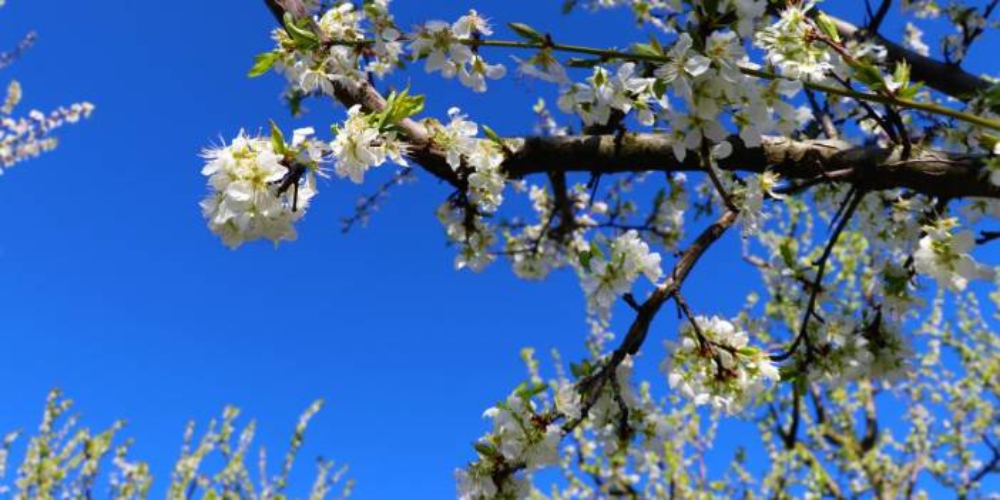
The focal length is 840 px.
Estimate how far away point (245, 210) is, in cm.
40.7
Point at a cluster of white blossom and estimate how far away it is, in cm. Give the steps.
Pixel: (718, 365)
Edge pixels: (671, 348), (777, 381)
Apparent size = √((777 − 671)² + (381 − 348)²) = 111 px
True size ≈ 6.5 cm
Distance from the camera = focal length × true size / apparent size = 840 × 6.5 / 111 = 49.2 cm
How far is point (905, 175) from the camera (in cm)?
50.8
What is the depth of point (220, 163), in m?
0.404
